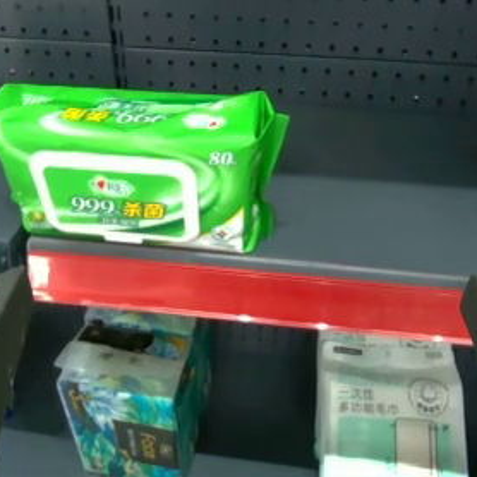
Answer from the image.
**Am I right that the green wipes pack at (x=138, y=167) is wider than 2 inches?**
yes

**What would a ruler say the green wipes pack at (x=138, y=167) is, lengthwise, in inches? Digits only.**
7.1

